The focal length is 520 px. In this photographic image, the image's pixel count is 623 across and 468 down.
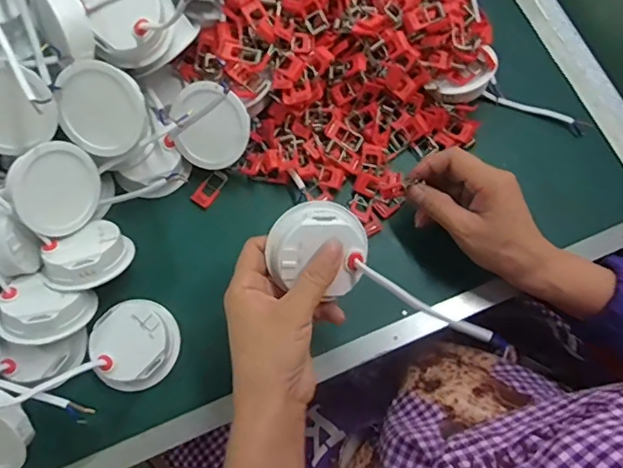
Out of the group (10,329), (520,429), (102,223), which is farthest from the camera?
(102,223)

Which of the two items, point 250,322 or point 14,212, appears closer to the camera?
point 250,322

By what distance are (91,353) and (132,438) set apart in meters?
0.076

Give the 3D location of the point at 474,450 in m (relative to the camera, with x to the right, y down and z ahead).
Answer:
(0.104, 0.138, 0.332)

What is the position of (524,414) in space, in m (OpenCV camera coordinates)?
(0.144, 0.122, 0.352)

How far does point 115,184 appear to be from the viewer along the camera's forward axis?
1.537ft

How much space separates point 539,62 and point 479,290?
0.243 metres

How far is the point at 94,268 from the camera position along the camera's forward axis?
403 mm

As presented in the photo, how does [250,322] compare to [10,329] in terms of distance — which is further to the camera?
[10,329]

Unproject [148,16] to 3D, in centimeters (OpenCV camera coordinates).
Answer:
(-12.8, -17.0, 40.8)

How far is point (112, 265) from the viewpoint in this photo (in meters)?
0.414

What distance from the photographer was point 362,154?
47.2cm

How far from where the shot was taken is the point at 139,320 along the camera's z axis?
0.418 metres

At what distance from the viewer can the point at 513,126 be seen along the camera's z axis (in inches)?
19.79

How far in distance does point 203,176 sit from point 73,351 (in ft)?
0.601

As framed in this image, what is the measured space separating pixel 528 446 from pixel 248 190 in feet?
0.989

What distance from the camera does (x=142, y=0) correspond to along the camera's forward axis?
408mm

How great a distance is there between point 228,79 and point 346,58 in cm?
10.8

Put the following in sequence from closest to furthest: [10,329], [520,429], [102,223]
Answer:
[520,429], [10,329], [102,223]

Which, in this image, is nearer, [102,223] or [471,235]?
[471,235]

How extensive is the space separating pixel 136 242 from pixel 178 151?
8.8cm

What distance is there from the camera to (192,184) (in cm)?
47.3

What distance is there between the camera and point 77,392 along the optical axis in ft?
1.330
